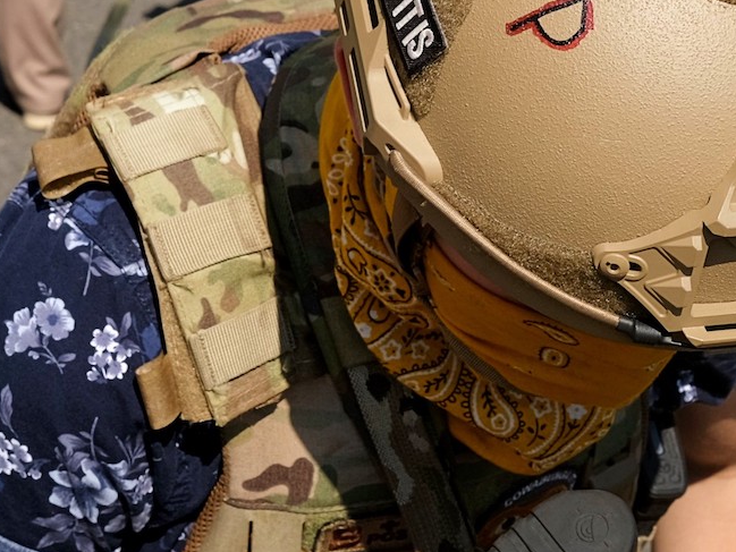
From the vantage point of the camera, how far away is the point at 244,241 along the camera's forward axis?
1.49 m

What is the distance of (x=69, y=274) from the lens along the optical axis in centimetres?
145

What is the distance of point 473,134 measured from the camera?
1288 millimetres

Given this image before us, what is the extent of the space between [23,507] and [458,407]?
0.39 meters

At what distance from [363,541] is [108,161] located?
438 mm

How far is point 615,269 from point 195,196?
42 cm

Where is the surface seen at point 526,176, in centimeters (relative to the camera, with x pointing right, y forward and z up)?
(13, 127, 8)

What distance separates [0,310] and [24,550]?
0.21m

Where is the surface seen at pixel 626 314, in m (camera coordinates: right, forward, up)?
(0.21, 1.29, -0.03)

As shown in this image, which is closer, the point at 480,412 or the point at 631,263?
the point at 631,263

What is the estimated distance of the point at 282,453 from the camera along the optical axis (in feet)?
5.00

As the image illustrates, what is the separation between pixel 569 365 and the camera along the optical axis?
1.41 metres

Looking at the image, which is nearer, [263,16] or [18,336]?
[18,336]

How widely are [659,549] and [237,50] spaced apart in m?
0.82

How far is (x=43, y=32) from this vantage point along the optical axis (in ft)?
16.2

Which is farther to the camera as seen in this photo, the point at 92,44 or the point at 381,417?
the point at 92,44

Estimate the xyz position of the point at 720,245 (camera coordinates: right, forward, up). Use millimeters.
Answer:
(278, 1251, 24)

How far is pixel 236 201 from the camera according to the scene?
1.51 meters

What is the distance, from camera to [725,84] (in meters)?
1.22

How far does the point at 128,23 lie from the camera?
5677 millimetres

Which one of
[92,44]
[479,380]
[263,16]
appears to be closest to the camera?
[479,380]

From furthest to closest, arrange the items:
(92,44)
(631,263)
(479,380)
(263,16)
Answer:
(92,44) → (263,16) → (479,380) → (631,263)

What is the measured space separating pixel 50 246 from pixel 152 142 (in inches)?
5.2
